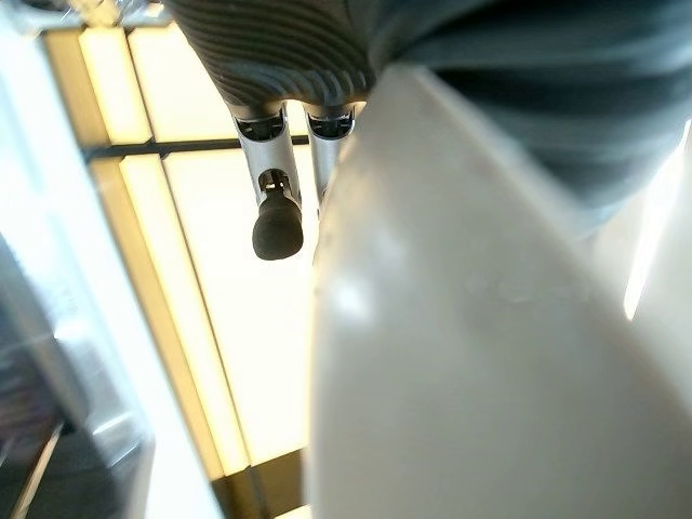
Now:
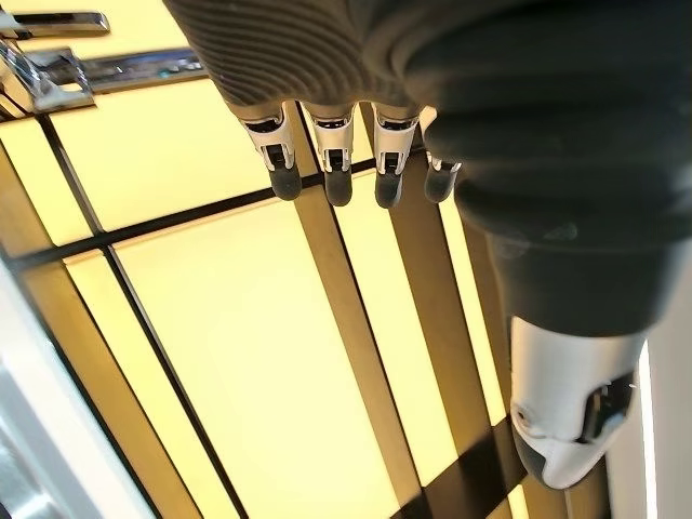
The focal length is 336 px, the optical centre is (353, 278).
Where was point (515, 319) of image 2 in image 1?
moved
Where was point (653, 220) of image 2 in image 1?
moved
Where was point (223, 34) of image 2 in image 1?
on the gripper
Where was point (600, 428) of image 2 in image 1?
on the gripper
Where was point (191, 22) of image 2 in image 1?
on the gripper
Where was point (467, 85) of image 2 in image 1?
on the gripper
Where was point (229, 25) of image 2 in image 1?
on the gripper
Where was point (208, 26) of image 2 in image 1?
on the gripper
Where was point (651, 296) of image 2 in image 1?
on the gripper
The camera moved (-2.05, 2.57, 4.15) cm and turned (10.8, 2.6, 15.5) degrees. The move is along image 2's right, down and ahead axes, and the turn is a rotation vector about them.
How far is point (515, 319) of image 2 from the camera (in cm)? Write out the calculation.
Same point in image 1: it moved, so can't triangulate
Depth by eye ≈ 6.4 cm
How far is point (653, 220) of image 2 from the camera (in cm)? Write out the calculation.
Same point in image 1: it moved, so can't triangulate
Depth by eye ≈ 5.1 cm
